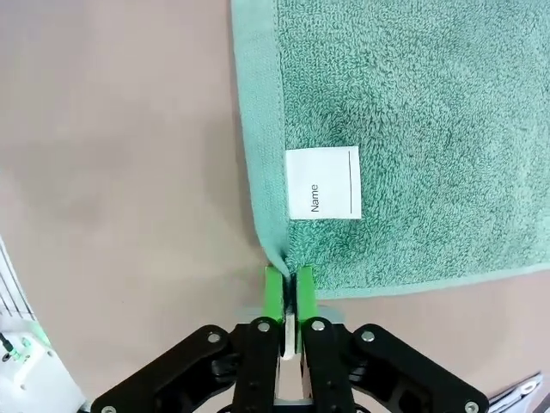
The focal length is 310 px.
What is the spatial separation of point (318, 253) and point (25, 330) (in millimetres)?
478

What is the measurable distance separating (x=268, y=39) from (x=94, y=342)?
0.216 metres

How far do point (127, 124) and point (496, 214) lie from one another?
199 millimetres

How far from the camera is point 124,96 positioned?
0.122 meters

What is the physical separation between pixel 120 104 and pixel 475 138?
171mm

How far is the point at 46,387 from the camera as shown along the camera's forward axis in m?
0.308

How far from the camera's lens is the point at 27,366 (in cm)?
30.7

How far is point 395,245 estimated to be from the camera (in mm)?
152

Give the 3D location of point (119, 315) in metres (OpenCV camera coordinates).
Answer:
(-0.098, 0.064, 0.171)

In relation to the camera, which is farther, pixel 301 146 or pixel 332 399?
pixel 301 146

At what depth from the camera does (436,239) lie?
0.152 meters

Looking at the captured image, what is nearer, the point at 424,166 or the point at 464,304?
the point at 424,166

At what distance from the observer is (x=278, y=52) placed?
11.7 cm

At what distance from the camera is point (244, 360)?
90 mm

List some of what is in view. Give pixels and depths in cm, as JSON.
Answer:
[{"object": "white tag", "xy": [322, 182], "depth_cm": 13.6}]

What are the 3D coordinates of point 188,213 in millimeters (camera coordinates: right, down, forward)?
(-42, 0, 146)

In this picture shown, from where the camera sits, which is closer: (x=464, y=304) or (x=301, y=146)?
(x=301, y=146)

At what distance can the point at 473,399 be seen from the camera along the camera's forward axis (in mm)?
64
